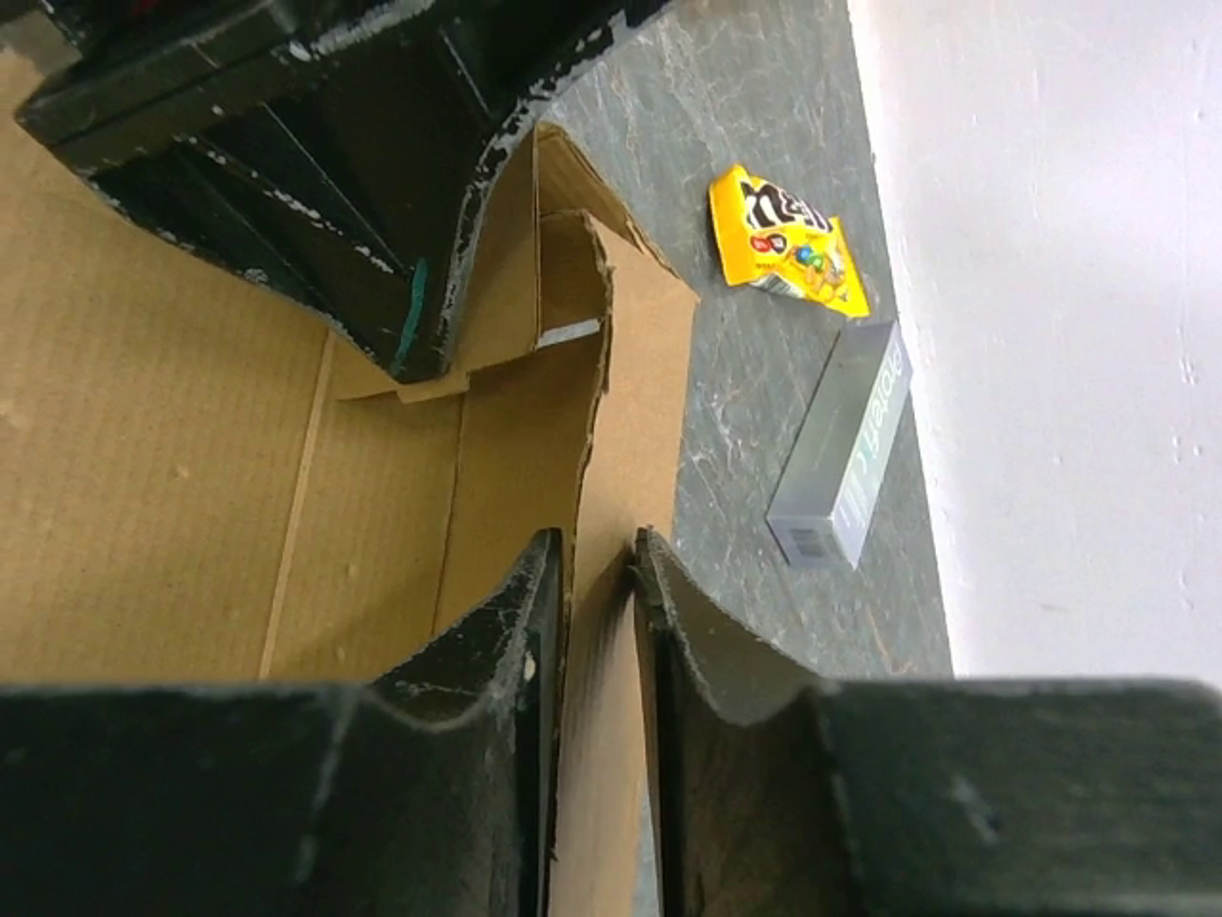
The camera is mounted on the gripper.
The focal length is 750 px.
What's the depth to the box seen at (825, 497)?
(a) 7.0 inches (b) 3.2 inches (c) 33.7 inches (d) 15.4 inches
Answer: d
What does the box seen at (825, 497) measure across?
(a) 2.1 inches (b) 4.2 inches (c) 3.0 inches
Answer: a
I'd like to know the width of the yellow candy packet.
(a) 1.8 inches (b) 1.0 inches
Answer: a
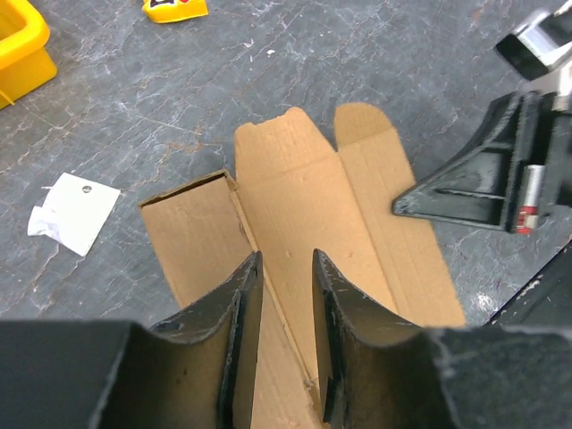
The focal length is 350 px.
What's the depth to the cardboard?
(a) 18.9 inches (b) 6.2 inches (c) 10.9 inches
Answer: c
What does the small white packet measure across?
(a) 2.0 inches (b) 1.0 inches
Answer: a
